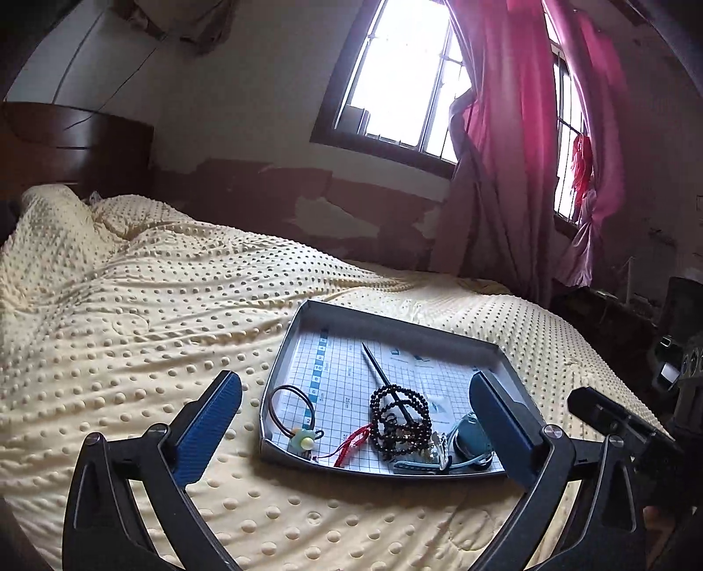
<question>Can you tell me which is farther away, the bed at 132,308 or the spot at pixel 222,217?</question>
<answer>the spot at pixel 222,217</answer>
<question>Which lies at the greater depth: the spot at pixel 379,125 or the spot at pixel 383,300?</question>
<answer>the spot at pixel 379,125</answer>
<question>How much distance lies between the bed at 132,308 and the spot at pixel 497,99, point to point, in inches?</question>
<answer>57.2 inches</answer>
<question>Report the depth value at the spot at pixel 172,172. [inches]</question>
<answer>39.9 inches</answer>
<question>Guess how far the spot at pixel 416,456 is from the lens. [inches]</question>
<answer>8.9 inches</answer>
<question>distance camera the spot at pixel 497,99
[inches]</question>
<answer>34.0 inches</answer>
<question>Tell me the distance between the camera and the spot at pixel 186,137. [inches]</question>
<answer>37.9 inches</answer>
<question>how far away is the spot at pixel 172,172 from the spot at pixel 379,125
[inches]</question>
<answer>40.9 inches</answer>
